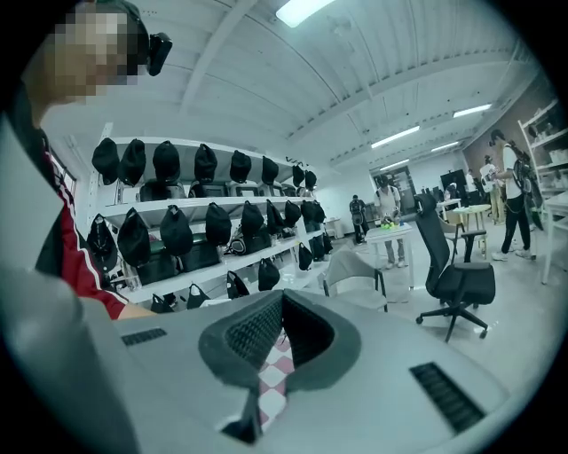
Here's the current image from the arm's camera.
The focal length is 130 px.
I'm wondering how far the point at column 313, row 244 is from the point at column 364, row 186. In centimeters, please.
Roughly 395.0 centimeters in a straight line.
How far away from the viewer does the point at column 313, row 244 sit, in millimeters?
1397 millimeters or so.
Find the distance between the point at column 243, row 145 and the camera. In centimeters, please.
Approximately 229.5 centimeters.
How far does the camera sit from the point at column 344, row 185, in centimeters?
The point at column 344, row 185 sits about 444.6 centimeters away.
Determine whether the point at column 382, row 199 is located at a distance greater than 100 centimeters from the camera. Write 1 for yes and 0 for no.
1
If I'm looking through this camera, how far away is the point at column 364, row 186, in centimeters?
Depth: 409.0 centimeters.
